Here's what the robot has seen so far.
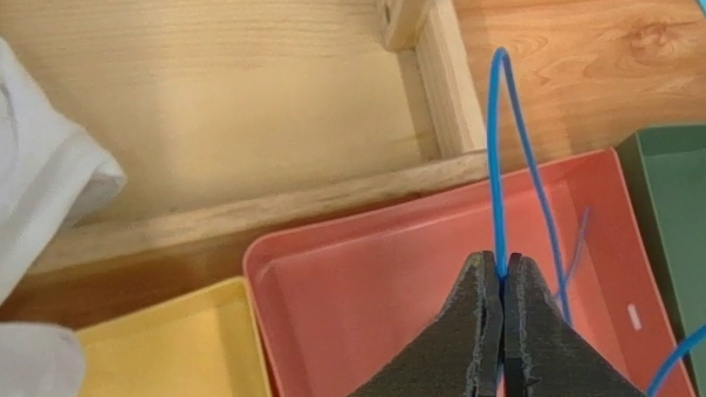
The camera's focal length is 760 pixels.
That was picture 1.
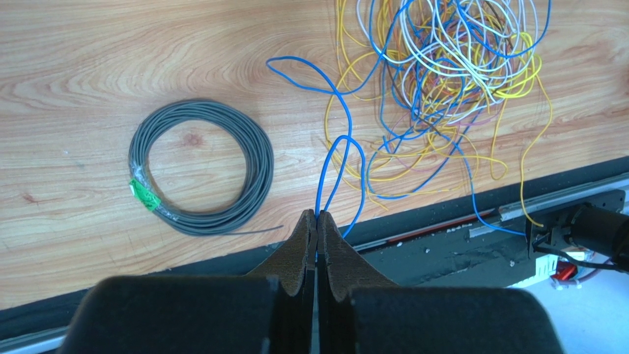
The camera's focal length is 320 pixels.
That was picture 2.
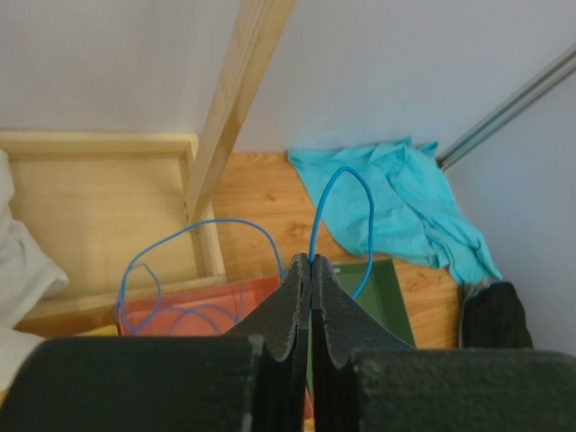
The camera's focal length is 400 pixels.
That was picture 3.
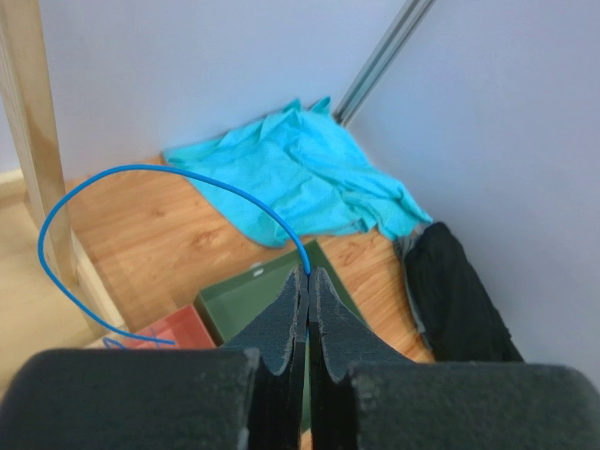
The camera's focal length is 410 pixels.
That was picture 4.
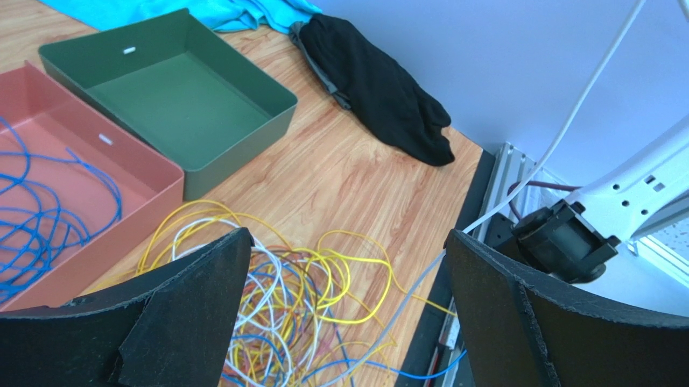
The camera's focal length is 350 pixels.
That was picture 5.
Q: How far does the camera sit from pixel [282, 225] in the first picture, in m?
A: 0.384
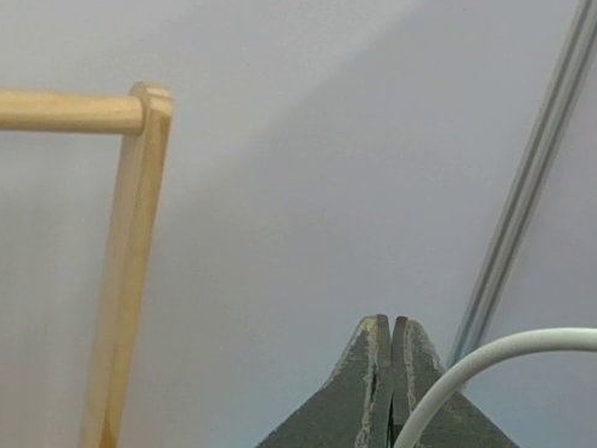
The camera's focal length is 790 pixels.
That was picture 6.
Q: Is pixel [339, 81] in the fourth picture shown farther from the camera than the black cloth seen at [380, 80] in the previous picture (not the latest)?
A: Yes.
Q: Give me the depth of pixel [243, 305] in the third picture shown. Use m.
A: 0.569
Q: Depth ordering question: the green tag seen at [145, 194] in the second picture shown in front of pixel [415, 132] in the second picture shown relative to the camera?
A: Yes.
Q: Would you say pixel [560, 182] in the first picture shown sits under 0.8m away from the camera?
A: Yes.
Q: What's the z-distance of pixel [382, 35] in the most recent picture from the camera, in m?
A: 0.836
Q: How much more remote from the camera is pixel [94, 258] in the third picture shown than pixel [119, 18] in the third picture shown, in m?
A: 0.119
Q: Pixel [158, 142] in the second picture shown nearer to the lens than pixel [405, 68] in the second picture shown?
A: Yes.
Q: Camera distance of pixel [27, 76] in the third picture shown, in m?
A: 0.445
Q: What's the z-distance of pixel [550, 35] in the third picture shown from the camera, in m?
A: 0.572
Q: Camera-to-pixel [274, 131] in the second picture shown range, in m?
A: 0.303
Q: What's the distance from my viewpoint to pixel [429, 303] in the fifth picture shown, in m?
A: 0.423
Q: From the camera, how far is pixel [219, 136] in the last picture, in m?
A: 0.795
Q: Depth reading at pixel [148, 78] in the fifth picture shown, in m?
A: 0.446
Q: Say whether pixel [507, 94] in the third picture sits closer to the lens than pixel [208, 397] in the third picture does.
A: No.
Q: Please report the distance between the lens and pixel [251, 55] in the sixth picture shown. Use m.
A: 0.768
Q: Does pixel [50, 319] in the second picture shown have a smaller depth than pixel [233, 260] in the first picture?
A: Yes.
